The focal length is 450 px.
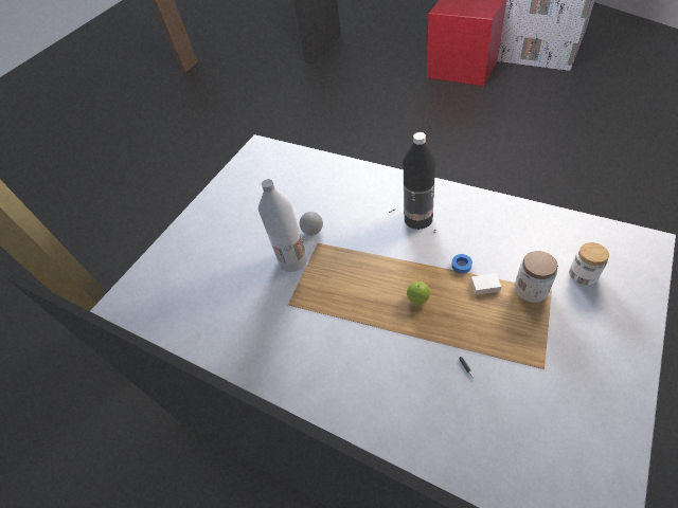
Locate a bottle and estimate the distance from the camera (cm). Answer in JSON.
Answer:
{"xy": [282, 228], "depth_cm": 118.2}

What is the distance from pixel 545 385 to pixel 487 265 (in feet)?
1.17

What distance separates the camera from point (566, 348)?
3.542 feet

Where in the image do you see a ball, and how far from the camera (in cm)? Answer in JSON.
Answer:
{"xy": [310, 223], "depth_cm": 135.4}

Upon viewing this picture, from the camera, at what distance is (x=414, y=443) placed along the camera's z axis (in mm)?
989

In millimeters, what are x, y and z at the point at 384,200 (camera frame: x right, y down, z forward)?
(145, -173, 1463)

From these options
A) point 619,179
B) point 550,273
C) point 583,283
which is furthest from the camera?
point 619,179

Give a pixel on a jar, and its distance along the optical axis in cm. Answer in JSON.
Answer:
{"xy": [536, 276], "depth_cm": 108.4}

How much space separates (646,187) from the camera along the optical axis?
2368 mm

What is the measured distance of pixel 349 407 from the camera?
1.06 meters

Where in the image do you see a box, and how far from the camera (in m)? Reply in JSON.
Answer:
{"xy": [485, 284], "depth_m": 1.190}

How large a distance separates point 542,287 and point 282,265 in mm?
697

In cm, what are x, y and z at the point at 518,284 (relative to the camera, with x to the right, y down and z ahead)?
(45.7, 7.7, 115.3)

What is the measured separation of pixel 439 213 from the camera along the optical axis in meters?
1.40

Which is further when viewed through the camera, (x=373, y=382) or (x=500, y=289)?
(x=500, y=289)

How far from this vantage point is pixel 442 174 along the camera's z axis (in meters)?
2.63

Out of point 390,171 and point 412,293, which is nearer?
point 412,293

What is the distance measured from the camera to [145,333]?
1.26 m

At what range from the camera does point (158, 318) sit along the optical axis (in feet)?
4.22

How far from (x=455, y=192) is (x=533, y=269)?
0.44 m

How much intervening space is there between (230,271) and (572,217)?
1.02 meters
